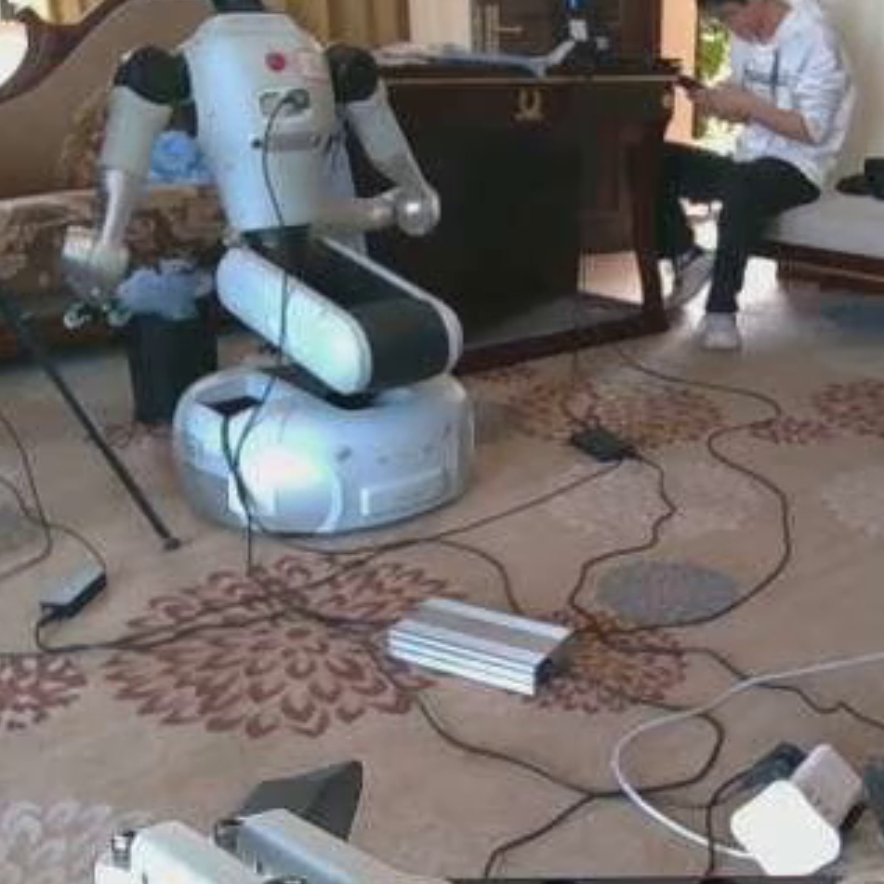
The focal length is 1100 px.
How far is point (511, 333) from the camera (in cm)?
319.7
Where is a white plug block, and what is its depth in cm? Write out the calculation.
Pixel: (790, 821)
Opposite edges: (777, 781), (835, 856)
Apparent size = √((835 - 777)² + (856 - 781)²) = 95 px
Actual size ≈ 10.1 cm
Depth = focal length · actual size / apparent size = 1100 · 10.1 / 95 = 116.9 cm
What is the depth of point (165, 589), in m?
1.87
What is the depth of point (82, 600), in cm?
180.5
